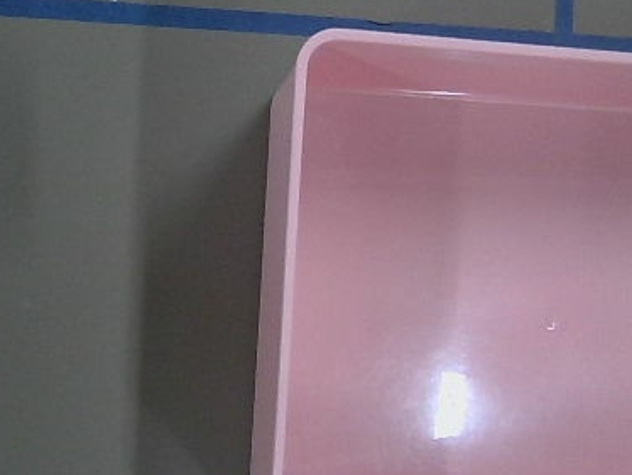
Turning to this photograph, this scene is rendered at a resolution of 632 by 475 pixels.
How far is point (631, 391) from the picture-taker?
17.26 inches

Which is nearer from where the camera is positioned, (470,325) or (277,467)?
(277,467)

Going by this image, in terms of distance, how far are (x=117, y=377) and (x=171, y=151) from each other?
0.11 metres

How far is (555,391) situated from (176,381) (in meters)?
0.20

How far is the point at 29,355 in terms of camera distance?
0.37 metres

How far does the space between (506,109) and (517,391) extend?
14.7cm

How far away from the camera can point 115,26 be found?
14.21 inches

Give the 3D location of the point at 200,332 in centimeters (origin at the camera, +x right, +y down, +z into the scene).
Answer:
(-5.7, 4.6, 38.4)

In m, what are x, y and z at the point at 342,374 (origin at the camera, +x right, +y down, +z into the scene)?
(0.013, 0.069, 0.402)

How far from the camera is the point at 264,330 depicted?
14.31 inches

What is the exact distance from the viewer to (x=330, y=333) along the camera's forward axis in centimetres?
39.8

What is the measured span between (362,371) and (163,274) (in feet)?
0.37

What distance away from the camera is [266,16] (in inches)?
14.83

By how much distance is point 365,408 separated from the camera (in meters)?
0.41

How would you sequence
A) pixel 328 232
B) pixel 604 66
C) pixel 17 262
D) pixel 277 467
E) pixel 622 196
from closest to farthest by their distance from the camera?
pixel 277 467 → pixel 604 66 → pixel 17 262 → pixel 328 232 → pixel 622 196

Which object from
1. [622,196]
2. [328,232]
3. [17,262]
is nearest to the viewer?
[17,262]

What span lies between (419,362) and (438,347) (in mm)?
12

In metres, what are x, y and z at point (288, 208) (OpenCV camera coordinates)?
(-0.010, -0.011, 0.286)

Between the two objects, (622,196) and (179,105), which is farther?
(622,196)

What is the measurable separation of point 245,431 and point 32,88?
7.73 inches

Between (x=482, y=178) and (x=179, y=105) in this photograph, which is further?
(x=482, y=178)

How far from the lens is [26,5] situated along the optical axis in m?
0.35

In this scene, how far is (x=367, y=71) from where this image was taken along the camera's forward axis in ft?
1.14
